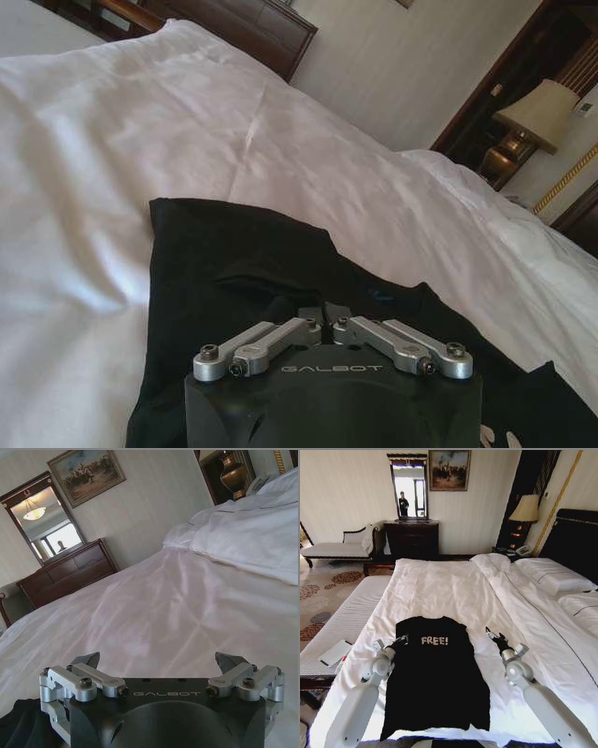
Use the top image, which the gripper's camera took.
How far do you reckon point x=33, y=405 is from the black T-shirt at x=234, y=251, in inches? That's roughly 6.6 in.
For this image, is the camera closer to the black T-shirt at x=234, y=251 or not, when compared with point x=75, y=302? no
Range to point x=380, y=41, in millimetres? Close to 3123 mm.
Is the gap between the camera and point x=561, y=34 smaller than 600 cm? yes
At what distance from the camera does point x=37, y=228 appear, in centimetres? That's 22.9 cm.
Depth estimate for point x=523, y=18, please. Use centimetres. Point x=523, y=18 sits about 310.1 cm away.
